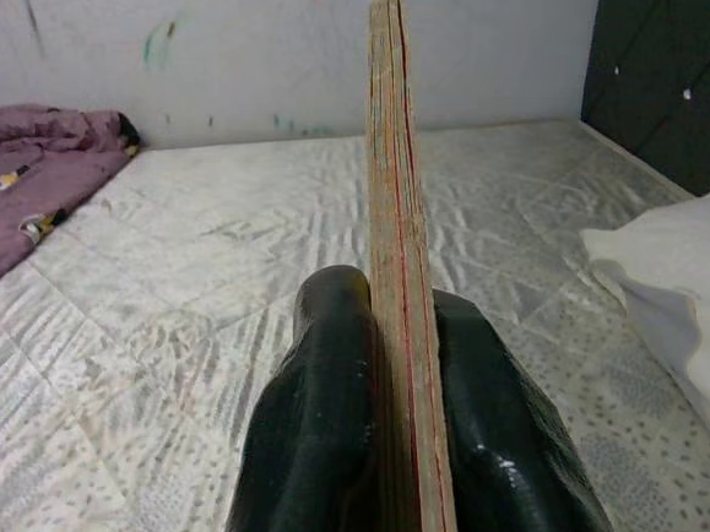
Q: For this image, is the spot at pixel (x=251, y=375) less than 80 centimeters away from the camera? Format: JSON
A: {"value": true}
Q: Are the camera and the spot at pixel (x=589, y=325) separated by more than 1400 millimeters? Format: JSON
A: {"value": false}
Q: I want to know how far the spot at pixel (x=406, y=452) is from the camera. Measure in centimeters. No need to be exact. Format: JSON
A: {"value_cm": 7}
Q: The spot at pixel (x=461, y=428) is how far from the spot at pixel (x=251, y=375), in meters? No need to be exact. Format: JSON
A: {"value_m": 0.59}
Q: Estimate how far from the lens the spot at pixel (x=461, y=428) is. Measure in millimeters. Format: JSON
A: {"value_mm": 61}
